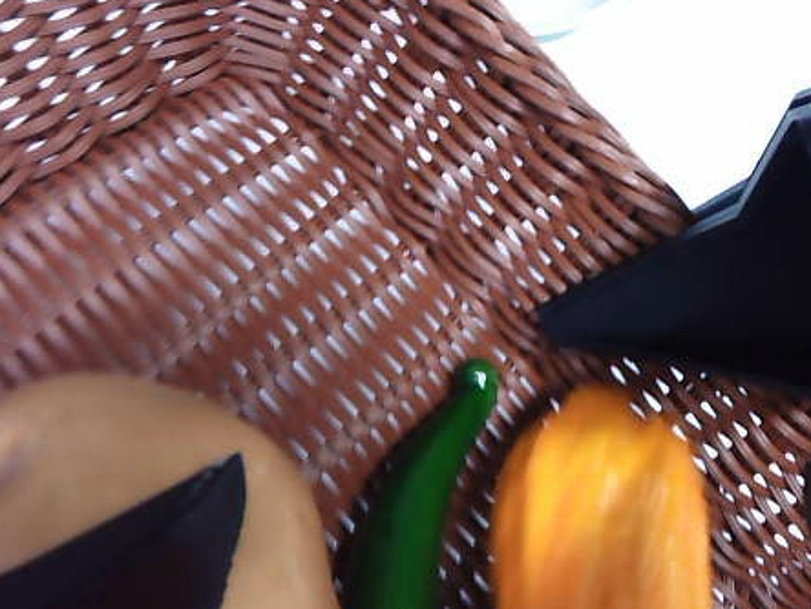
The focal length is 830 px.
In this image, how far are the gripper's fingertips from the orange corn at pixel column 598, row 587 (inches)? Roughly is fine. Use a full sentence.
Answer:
Measured at the fingertips, my distance to the orange corn at pixel column 598, row 587 is 3 inches.
